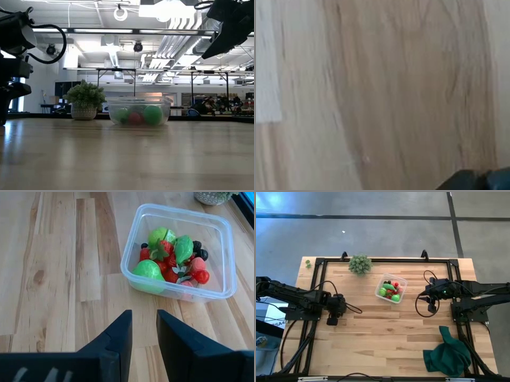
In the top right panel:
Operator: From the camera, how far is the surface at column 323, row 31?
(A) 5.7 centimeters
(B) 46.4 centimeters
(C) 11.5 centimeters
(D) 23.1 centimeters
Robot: (C) 11.5 centimeters
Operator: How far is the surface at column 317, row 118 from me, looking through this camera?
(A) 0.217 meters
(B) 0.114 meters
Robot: (B) 0.114 meters
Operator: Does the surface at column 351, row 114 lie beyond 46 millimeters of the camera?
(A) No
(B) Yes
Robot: (B) Yes
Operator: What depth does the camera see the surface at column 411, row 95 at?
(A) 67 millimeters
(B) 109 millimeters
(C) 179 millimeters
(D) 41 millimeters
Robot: (B) 109 millimeters
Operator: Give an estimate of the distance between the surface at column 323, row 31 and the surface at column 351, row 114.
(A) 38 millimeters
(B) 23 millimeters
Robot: (B) 23 millimeters
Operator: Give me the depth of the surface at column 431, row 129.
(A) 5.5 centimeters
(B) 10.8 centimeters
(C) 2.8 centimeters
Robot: (B) 10.8 centimeters
